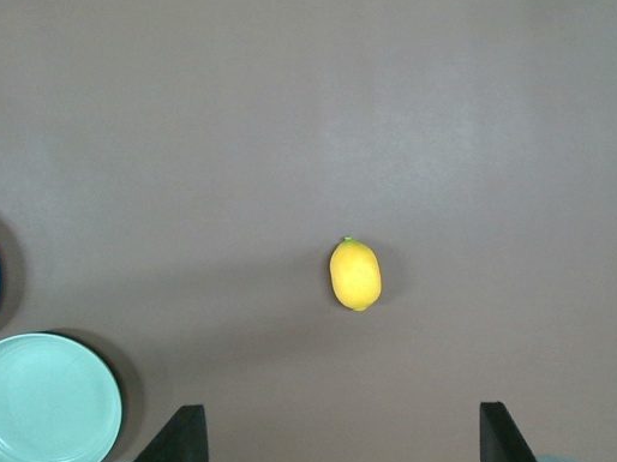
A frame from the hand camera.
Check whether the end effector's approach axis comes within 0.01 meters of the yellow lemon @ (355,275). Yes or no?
No.
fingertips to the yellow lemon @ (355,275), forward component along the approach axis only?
0.382 meters.
